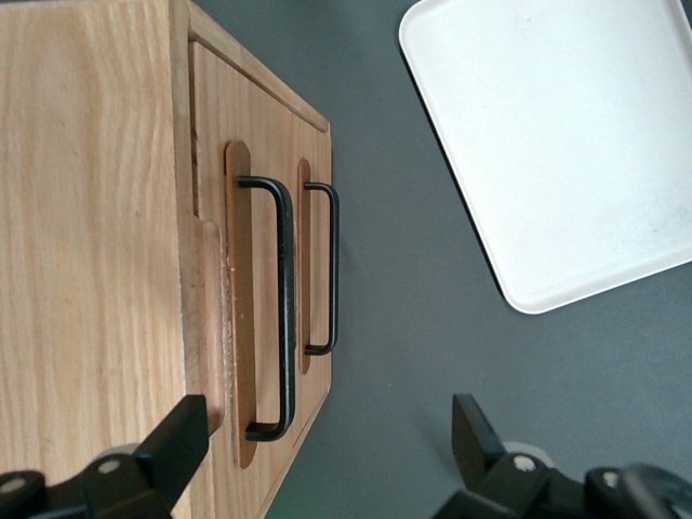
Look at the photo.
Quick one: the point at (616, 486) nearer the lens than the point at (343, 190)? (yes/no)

yes

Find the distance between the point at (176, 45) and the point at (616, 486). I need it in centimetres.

It comes to 22.9 centimetres.

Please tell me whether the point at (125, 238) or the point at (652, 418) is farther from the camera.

It's the point at (652, 418).

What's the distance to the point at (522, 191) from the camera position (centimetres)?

Close to 47.9 centimetres.

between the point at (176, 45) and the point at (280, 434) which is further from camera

The point at (280, 434) is further away.

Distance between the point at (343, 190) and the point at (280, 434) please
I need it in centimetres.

Around 32.4 centimetres, point to point.

